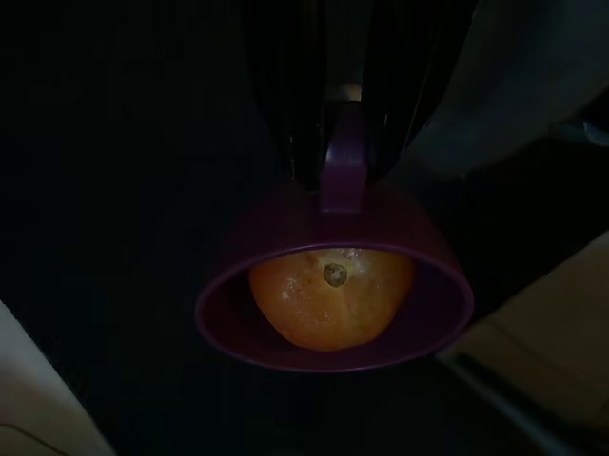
What's the z-distance of the spot at pixel (377, 282) from the camera? Give it in mm. Just the number. Answer: 132
distance from camera to the spot at pixel (289, 162)? Give it in mm. Just the number. Answer: 86
How far into the scene is the spot at pixel (320, 180), counting from the camera? Give it in mm. Just the number. Answer: 90
what depth is the spot at pixel (353, 124) at
Give it in mm. Just the number. Answer: 85
depth of the spot at pixel (291, 362)
Give it in mm. Just the number. Answer: 157
So how far away from us is the spot at pixel (401, 354) in this picture? Give it in mm. Just the number. Answer: 152
